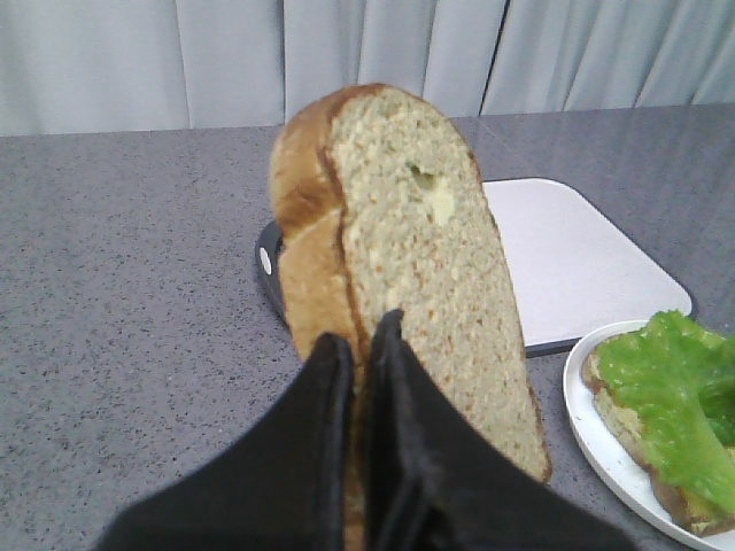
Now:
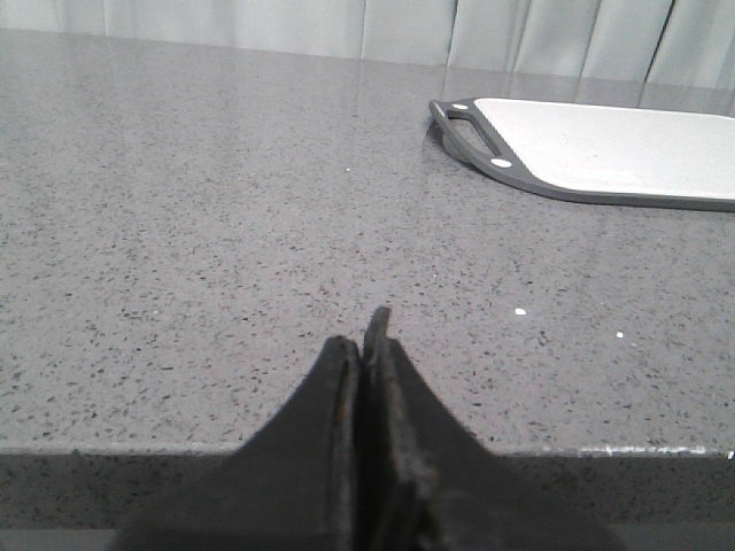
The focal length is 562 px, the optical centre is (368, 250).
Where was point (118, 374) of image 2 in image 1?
out of view
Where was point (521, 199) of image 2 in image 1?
hidden
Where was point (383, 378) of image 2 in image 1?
on the gripper
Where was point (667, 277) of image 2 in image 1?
hidden
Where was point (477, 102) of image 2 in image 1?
hidden
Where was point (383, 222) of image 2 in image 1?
hidden
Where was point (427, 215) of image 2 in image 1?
hidden
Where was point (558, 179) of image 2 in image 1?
hidden
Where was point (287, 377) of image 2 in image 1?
out of view
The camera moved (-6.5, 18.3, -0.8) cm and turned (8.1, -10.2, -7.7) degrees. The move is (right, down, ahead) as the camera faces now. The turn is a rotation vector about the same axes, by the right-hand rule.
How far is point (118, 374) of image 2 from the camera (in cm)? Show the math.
In image 1: out of view, so can't triangulate
Estimated depth: about 20.0 cm
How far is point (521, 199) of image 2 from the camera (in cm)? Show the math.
In image 1: hidden, so can't triangulate
Estimated depth: about 37.7 cm
